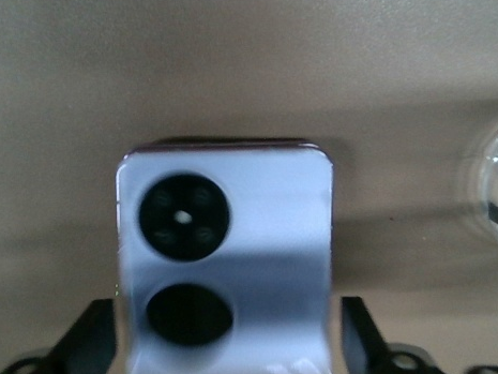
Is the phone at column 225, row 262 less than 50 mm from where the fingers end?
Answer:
yes
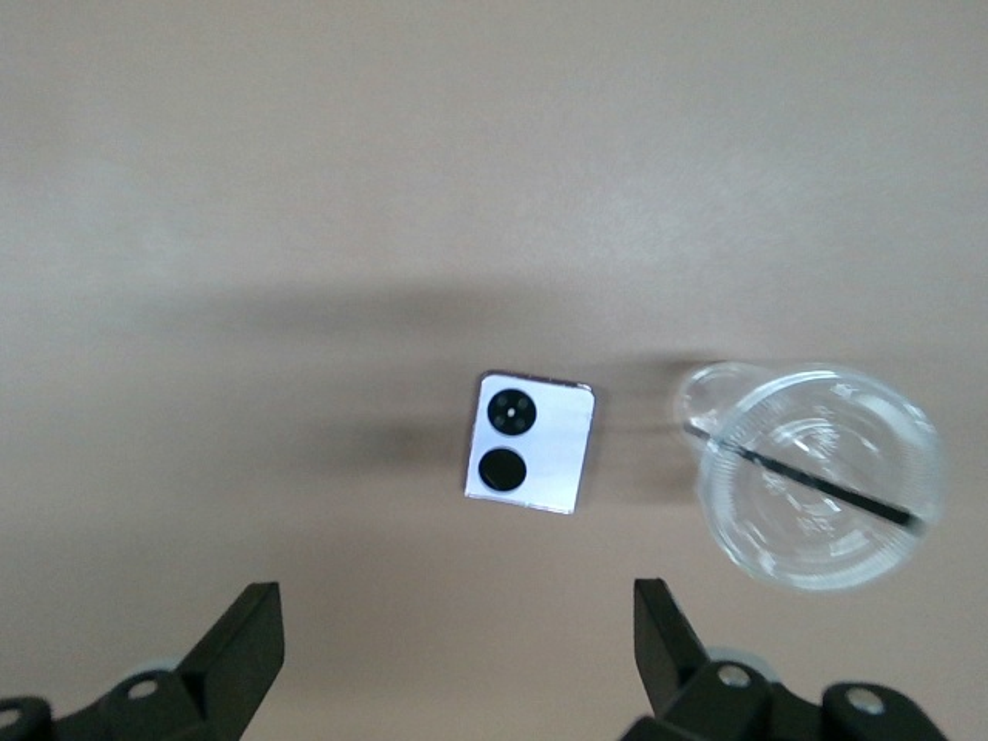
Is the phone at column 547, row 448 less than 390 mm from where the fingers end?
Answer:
yes
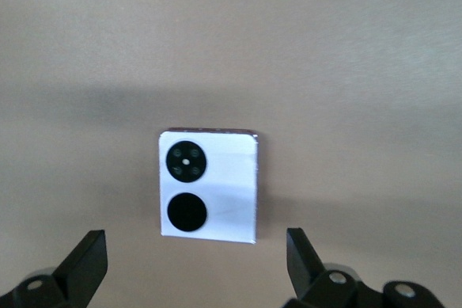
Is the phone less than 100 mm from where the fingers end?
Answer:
yes
